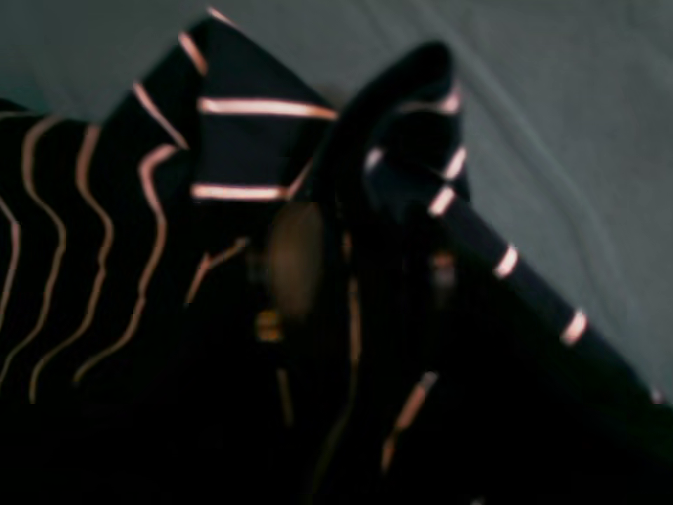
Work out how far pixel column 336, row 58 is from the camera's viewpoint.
13.7 centimetres
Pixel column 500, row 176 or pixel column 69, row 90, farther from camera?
pixel column 69, row 90
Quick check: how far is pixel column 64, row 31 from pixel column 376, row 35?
14.3 centimetres
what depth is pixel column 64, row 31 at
17.6 centimetres
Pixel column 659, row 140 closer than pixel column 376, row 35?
yes
